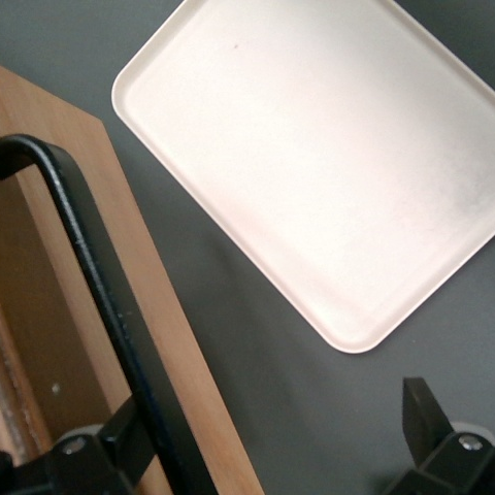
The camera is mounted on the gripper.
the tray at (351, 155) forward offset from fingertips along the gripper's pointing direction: 25.0cm.
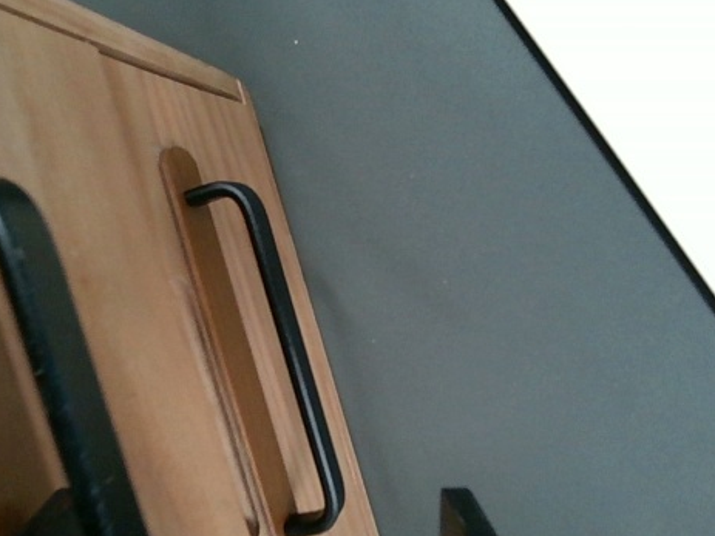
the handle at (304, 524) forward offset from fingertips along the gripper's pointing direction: 11.5cm.
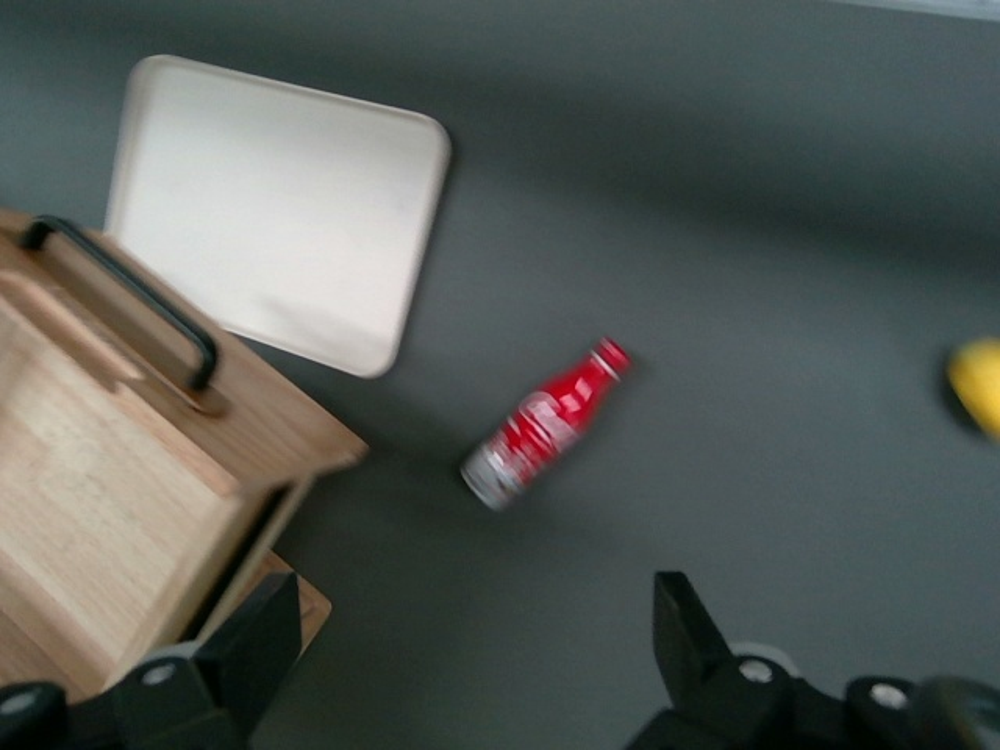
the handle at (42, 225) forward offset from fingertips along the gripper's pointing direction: 26.0cm.
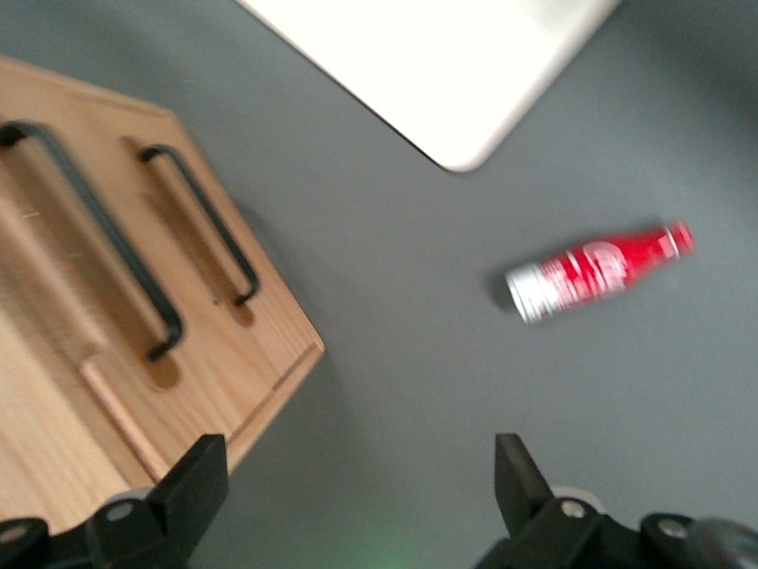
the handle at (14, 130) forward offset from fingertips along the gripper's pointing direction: 13.7cm.
